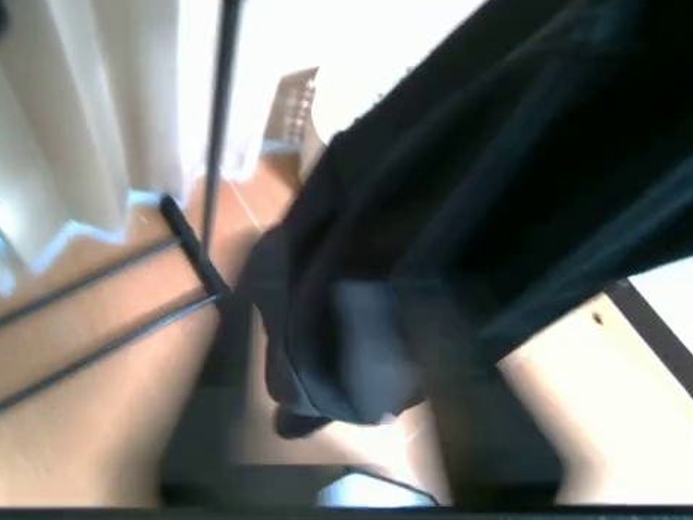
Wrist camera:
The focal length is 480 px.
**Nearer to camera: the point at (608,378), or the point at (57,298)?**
point at (57,298)

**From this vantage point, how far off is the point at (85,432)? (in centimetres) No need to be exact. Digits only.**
95

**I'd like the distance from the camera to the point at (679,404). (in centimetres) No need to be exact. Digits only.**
146

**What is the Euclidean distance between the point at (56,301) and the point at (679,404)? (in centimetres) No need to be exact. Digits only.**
170

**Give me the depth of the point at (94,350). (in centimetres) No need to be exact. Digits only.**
102

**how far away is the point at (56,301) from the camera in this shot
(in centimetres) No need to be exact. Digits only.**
104

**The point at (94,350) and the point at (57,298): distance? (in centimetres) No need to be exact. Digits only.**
16

